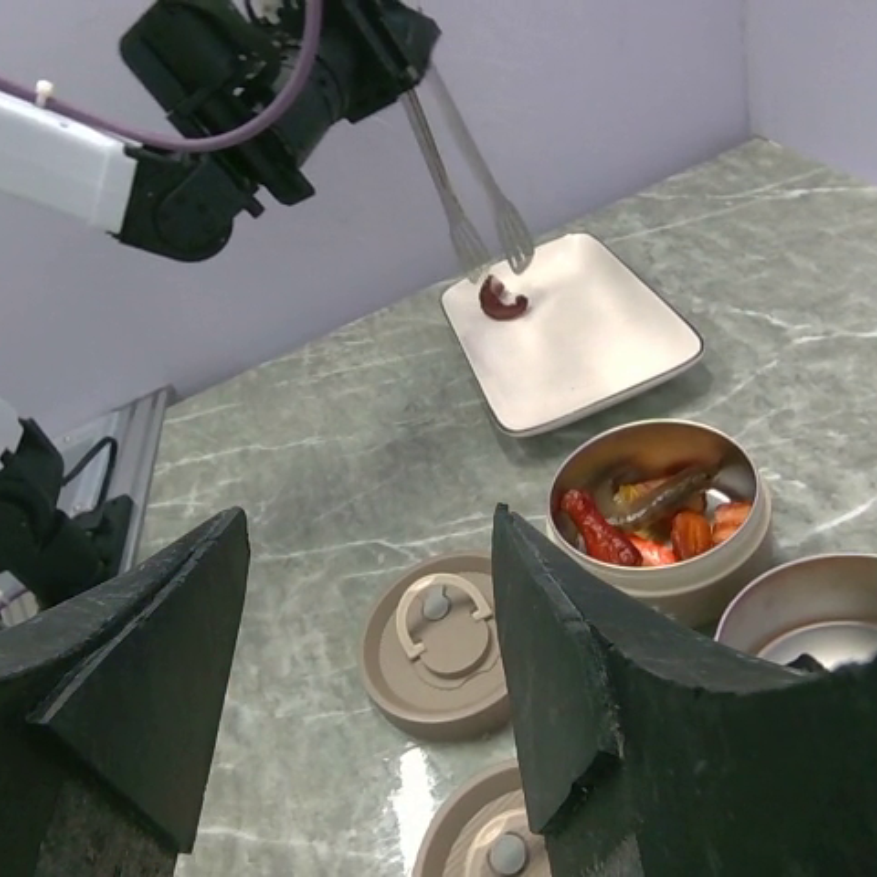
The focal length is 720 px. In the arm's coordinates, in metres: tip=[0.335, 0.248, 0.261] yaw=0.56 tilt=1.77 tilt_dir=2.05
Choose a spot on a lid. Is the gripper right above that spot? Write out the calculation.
Lid: at (433, 671)
Going straight down, the gripper lands: below the image
Offset right in the image ≈ -0.065 m
Offset up in the image ≈ 0.128 m
Image right, in the arm's axes = (cos(yaw), sin(yaw)) = (cos(0.56), sin(0.56)) = (0.847, 0.531)
Image up, in the arm's axes = (-sin(yaw), cos(yaw)) = (-0.531, 0.847)
Move = offset right * image right + offset up * image up = -0.065 * (0.847, 0.531) + 0.128 * (-0.531, 0.847) = (-0.123, 0.074) m
New position = tip + move = (0.335, 0.248) + (-0.123, 0.074) = (0.212, 0.322) m
Length of the move = sqrt((-0.123)^2 + 0.074^2) = 0.144 m
Lined up (within 0.02 m)? 0.144 >= 0.02, so no
